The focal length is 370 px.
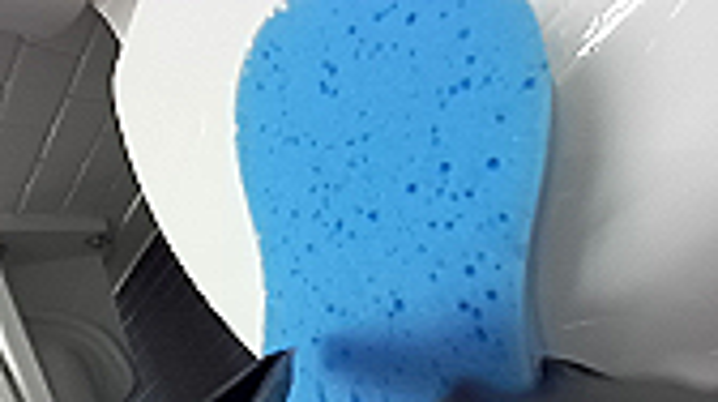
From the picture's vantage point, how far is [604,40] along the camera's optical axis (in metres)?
0.135

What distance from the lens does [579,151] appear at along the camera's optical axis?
14.2 cm

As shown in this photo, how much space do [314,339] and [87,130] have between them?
78.8 centimetres

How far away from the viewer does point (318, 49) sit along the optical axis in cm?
13.2

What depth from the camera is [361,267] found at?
128mm

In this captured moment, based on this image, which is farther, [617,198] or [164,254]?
[164,254]

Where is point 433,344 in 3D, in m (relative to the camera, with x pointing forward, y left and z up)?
(0.117, -0.027, -0.044)

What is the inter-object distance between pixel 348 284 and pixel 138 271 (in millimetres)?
1222

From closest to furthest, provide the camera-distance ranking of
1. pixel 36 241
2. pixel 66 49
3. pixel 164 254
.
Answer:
pixel 66 49 → pixel 36 241 → pixel 164 254

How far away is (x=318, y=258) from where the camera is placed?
0.449ft

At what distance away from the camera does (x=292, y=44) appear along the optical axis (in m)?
0.137

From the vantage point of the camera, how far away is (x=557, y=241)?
14.8cm

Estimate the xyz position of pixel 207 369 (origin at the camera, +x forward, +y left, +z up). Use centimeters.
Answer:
(99.1, 37.7, -44.2)

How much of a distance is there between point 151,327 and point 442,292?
123.2cm

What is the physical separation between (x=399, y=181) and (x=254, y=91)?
0.231 ft

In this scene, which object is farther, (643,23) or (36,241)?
(36,241)

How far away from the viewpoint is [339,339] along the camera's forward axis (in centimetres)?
13.3

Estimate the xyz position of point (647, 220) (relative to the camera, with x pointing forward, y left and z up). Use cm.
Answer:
(13.2, -10.6, -0.6)

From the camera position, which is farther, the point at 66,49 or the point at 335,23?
the point at 66,49

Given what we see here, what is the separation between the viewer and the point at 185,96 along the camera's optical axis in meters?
0.269

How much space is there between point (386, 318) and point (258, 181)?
0.072 m

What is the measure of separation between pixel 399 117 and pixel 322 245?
0.053 metres

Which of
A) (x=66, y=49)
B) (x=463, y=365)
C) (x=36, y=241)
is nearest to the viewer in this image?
(x=463, y=365)
